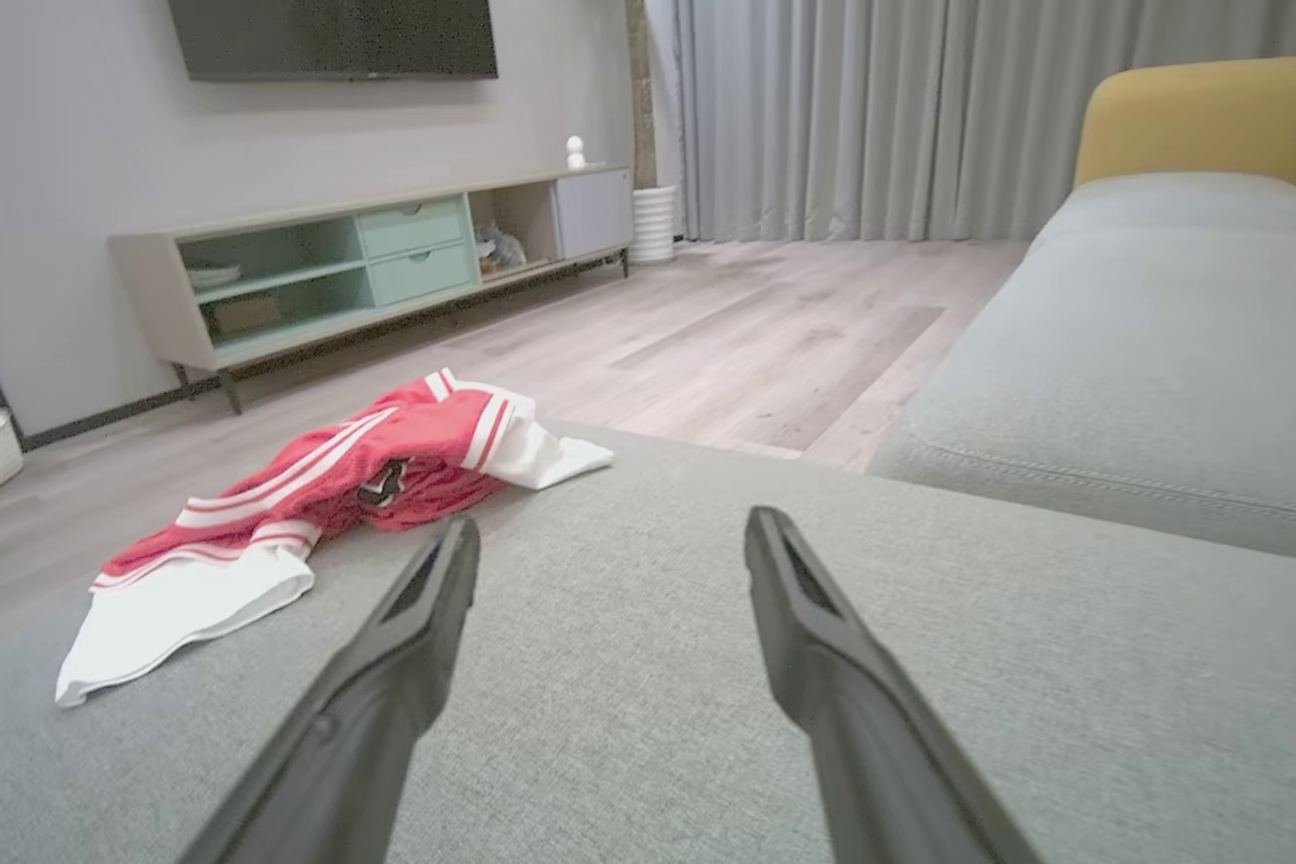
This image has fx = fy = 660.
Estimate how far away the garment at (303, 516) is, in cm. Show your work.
True size ≈ 29.1 cm
Edge pixels: (87, 615), (534, 411)
Apparent size = √((534 − 87)² + (615 − 411)²) = 491 px
Depth = focal length × true size ÷ apparent size = 660 × 29.1 ÷ 491 = 39.1 cm
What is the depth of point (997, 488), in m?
0.51
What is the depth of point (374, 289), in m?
2.14
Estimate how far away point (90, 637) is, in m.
0.35
